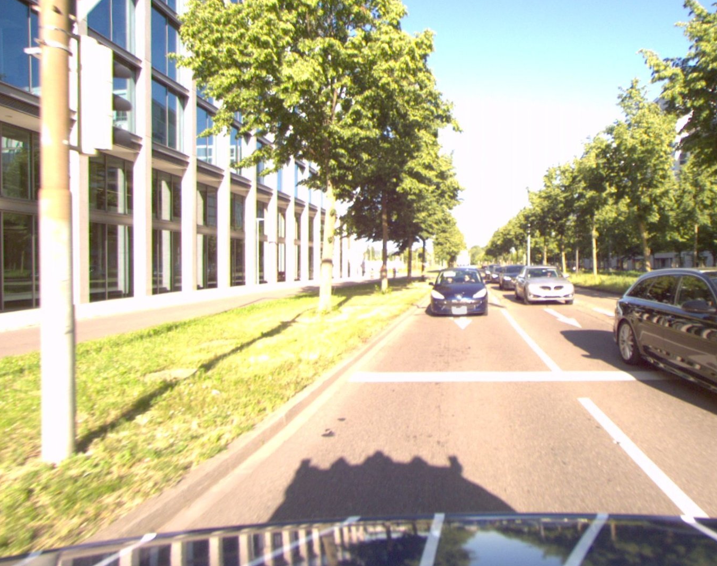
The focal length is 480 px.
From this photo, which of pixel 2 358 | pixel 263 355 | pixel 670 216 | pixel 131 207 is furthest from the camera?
pixel 670 216

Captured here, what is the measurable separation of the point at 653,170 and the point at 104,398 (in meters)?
22.0

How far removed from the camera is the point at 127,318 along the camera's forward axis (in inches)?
673

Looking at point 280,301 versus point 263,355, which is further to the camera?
point 280,301

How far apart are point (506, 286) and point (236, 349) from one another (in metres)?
20.1

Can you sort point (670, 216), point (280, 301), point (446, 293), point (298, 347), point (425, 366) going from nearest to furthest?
1. point (425, 366)
2. point (298, 347)
3. point (446, 293)
4. point (280, 301)
5. point (670, 216)

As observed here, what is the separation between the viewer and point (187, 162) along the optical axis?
27.1 meters

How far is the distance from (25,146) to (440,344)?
25.3 ft

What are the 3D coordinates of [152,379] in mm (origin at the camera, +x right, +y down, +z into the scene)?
(-2642, 1276, 7038)

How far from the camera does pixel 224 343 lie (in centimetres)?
1055

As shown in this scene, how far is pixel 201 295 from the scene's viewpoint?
25125mm

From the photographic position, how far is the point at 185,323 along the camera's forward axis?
51.1 feet

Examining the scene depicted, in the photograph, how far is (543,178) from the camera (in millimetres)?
40217

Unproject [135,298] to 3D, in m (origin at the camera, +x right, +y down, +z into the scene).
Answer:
(-9.72, 0.68, 23.92)

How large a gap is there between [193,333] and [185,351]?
9.44 ft

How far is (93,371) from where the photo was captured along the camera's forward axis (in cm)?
777

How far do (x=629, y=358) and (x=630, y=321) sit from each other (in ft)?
2.50

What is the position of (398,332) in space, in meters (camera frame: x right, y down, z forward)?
(1.10, 1.24, 12.11)

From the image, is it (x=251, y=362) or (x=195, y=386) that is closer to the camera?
(x=195, y=386)

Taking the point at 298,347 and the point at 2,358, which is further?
the point at 2,358

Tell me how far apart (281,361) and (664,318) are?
5670mm

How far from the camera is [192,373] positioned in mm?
7497

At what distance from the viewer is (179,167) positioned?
26677 mm
